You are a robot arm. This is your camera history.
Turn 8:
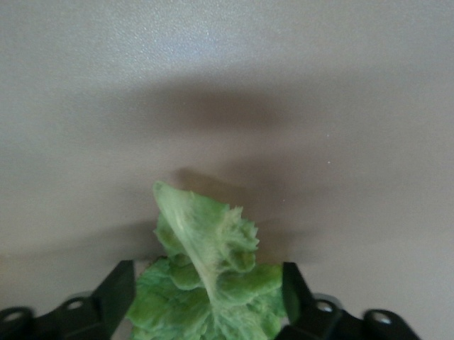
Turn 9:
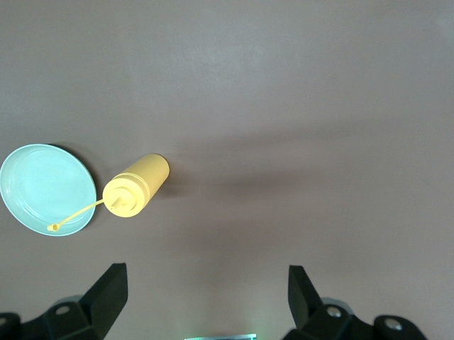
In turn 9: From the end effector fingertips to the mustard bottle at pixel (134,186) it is 26.5 cm.
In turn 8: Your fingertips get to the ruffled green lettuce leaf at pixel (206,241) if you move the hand 0.1 cm to the left, 2.2 cm up and 1.0 cm back.
